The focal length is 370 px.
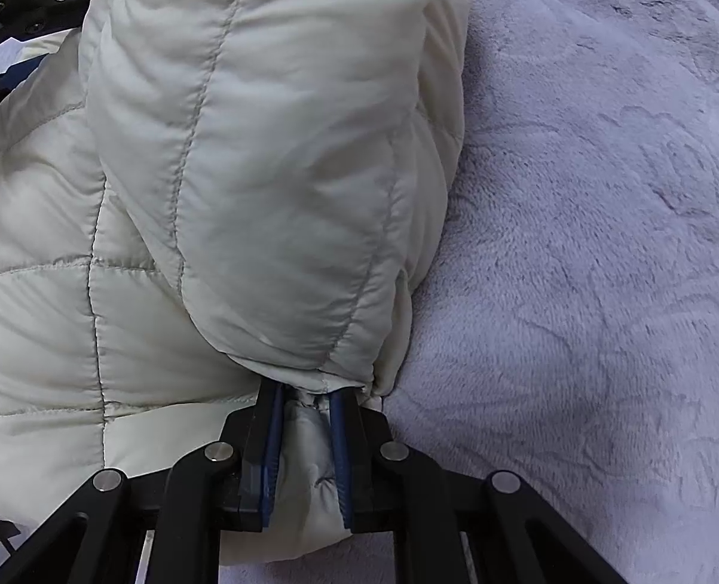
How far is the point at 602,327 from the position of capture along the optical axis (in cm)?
7.8

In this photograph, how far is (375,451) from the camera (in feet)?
0.252

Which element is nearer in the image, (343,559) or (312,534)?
(312,534)

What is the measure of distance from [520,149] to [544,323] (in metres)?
0.044

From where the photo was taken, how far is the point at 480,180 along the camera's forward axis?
9.3 cm

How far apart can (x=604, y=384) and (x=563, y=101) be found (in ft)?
0.245

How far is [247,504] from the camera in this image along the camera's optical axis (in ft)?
0.198

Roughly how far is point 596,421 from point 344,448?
66 mm

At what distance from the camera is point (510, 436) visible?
0.084 m

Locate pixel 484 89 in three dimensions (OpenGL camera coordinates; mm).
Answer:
(37, 56, -89)

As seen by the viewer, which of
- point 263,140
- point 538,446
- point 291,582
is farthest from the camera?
point 291,582

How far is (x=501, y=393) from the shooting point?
86 millimetres

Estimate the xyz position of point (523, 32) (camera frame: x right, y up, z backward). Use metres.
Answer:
(0.053, 0.076, -0.082)

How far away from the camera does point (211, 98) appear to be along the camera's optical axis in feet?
0.197

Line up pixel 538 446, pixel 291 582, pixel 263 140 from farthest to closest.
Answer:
pixel 291 582
pixel 538 446
pixel 263 140

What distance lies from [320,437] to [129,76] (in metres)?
0.101

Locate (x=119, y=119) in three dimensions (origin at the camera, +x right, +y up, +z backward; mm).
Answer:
(-54, 41, -64)

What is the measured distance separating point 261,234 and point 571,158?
0.080 metres

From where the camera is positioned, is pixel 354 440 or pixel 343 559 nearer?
pixel 354 440

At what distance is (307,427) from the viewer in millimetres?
93

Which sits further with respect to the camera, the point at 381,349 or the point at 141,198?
the point at 381,349

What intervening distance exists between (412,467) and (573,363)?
0.155ft

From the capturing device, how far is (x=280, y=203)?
6.7cm
